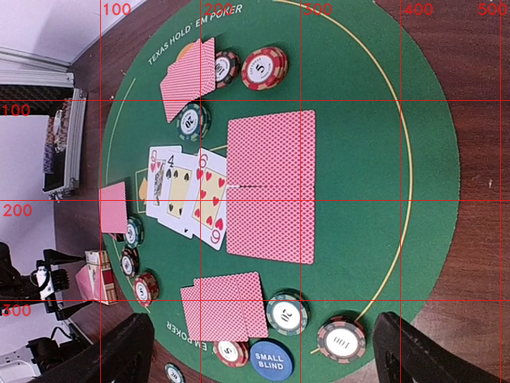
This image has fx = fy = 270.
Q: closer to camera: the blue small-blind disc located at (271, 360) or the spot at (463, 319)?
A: The spot at (463, 319)
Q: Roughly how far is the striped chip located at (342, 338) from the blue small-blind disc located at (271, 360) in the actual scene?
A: Approx. 82 mm
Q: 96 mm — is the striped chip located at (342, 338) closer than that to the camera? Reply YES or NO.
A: NO
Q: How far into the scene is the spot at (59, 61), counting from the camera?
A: Approx. 586 mm
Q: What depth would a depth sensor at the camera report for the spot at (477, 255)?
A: Approx. 144 mm
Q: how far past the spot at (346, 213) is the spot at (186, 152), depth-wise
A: Approx. 91 mm
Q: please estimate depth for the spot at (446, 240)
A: Approx. 155 mm
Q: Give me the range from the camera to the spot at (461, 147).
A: Approx. 151 mm
